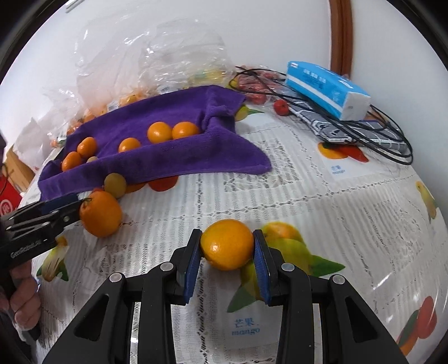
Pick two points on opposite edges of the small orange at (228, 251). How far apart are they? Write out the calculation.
Real size ≈ 3.3 cm
Opposite edges: (222, 219), (232, 270)
Apparent size = √((232 - 222)² + (270 - 219)²) = 52 px
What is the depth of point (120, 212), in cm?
14.0
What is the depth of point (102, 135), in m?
0.286
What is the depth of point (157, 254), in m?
0.123
